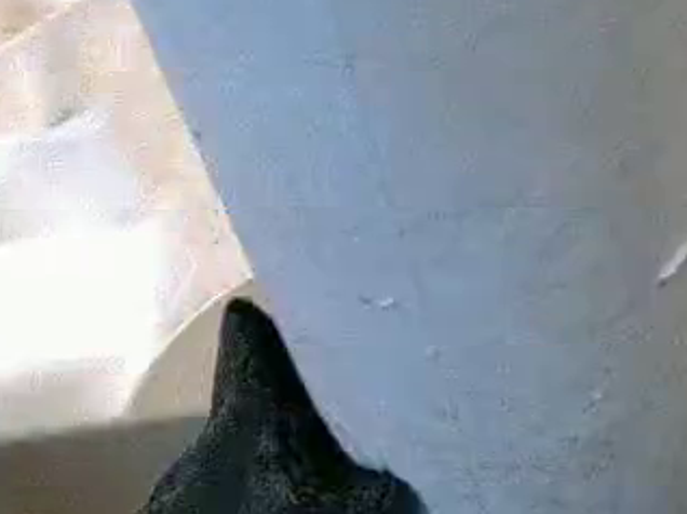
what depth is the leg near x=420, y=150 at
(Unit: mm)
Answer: 56 millimetres
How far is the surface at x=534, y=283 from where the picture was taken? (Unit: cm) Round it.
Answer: 6 centimetres
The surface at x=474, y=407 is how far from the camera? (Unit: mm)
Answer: 68 millimetres
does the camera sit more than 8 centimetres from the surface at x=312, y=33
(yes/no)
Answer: no
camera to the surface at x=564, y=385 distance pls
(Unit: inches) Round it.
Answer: 3 inches
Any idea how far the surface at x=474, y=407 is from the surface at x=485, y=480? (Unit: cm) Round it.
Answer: 1 centimetre
